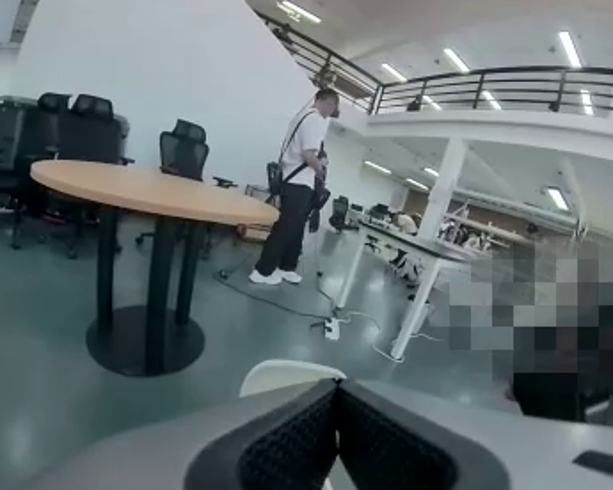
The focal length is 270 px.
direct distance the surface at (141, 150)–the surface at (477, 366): 3.69 m.
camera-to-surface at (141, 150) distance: 2.56 m.
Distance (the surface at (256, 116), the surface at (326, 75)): 2.65 m.
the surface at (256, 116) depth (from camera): 3.03 m.
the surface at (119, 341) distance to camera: 1.05 m.
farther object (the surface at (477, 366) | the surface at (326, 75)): The surface at (326, 75).
